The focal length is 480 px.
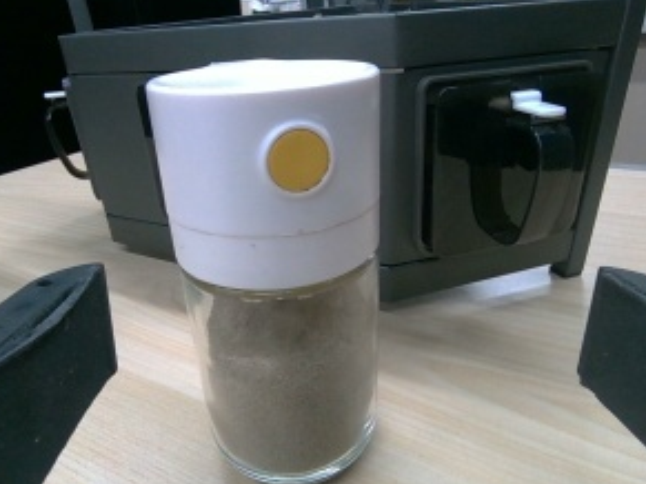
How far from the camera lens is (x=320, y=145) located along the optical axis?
11.3 centimetres

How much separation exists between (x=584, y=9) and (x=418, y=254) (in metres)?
0.136

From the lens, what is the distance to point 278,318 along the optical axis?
13.2 centimetres

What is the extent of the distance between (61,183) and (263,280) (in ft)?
1.632

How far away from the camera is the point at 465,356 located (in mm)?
237

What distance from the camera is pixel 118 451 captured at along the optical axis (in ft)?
0.618

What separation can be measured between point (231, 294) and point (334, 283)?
0.028 meters

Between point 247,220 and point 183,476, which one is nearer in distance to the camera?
point 247,220

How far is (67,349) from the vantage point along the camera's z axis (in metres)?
0.074

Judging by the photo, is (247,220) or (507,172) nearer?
(247,220)

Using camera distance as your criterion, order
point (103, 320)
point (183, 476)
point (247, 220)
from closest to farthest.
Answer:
point (103, 320) < point (247, 220) < point (183, 476)

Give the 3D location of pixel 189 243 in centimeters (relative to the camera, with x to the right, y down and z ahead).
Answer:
(-3.6, 0.0, 12.8)

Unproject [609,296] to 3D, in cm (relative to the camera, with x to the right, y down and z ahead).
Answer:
(4.9, 0.9, 8.6)

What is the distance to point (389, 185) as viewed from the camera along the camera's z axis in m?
0.233

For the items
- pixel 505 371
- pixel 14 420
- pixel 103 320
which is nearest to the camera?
pixel 14 420

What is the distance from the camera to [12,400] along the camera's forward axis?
0.202 ft

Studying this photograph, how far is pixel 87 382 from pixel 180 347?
0.177 metres

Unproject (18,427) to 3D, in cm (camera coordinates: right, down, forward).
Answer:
(-4.1, 2.5, 6.3)

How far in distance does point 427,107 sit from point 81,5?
0.299 m

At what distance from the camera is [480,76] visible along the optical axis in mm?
218

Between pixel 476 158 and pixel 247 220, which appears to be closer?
pixel 247 220

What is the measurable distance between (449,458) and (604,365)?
4.38 inches

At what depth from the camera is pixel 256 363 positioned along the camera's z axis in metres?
0.141
